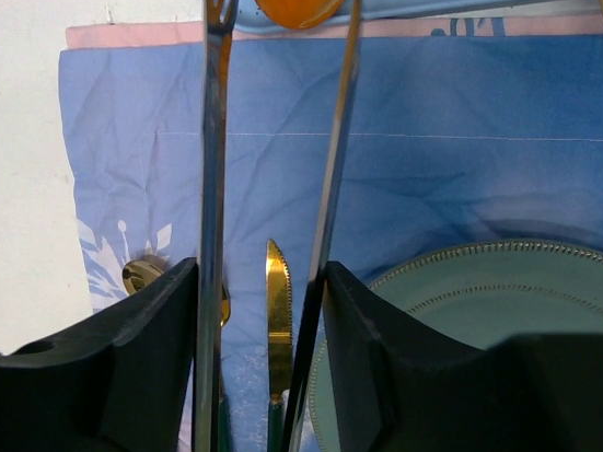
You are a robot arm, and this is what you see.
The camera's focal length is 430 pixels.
[request] From where this photo was taken, how far away is point [176, 60]? Reply in plain English.
[reply] Close to 234 mm.
[request] Okay, how far behind point [373, 355] does point [384, 259] sit? Reply in plain English.
[reply] It's 175 mm deeper.
[request] Under 96 mm from the camera, point [509, 232]? True or false?
[reply] False.
[request] what depth is point [60, 36] at
Reply in plain English.
[reply] 244 mm from the camera.
[request] Point [569, 256] closer than point [115, 254]? True or false?
[reply] True.
[request] how far away is point [569, 256] from point [115, 254]
Reply in plain English.
[reply] I'd say 266 mm.
[request] Can you estimate how far point [60, 36] is from point [373, 355]? Reply in plain English.
[reply] It comes to 269 mm.
